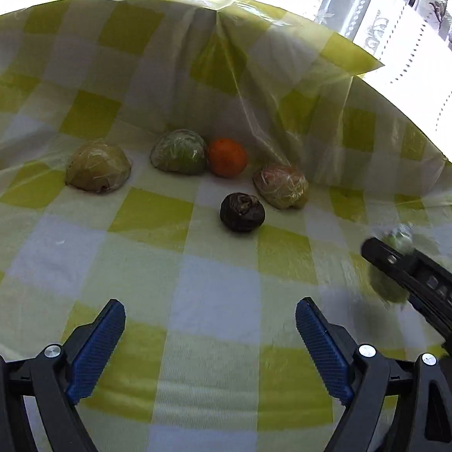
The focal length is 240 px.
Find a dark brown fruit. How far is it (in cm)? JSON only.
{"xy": [242, 212], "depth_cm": 18.7}
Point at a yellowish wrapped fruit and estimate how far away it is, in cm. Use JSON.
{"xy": [99, 166], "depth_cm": 17.4}
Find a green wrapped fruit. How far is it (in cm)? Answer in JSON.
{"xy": [179, 156], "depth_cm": 21.4}
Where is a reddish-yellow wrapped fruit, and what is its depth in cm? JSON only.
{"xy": [282, 186], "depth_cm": 22.8}
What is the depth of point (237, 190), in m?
0.238
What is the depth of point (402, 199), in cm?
27.4
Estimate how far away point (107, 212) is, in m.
0.171
